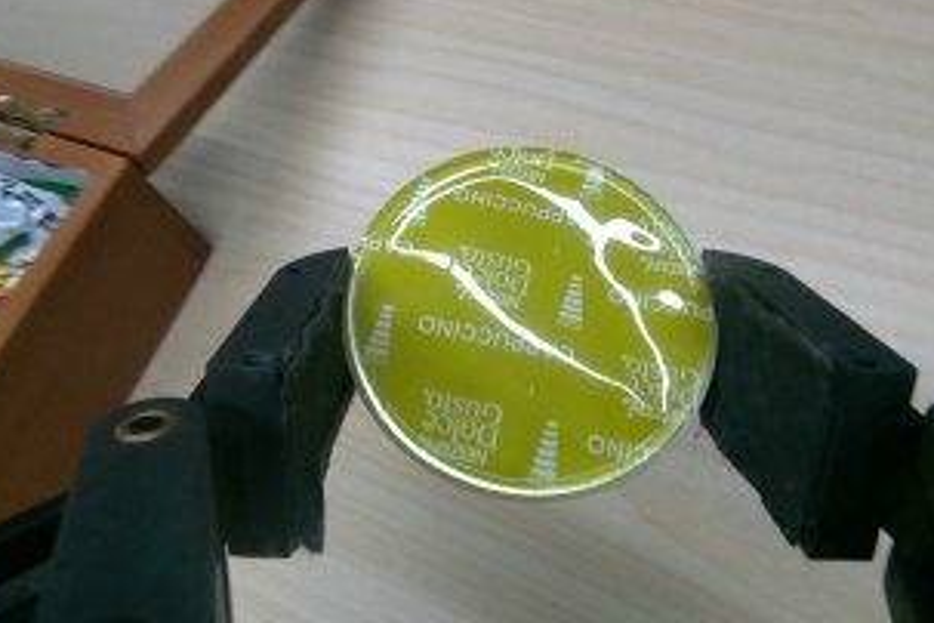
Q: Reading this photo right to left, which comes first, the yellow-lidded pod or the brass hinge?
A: the yellow-lidded pod
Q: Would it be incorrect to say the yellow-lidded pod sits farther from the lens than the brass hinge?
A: yes
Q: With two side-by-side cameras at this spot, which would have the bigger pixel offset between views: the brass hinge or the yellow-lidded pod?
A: the yellow-lidded pod
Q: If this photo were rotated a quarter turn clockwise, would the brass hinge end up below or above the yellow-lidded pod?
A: above
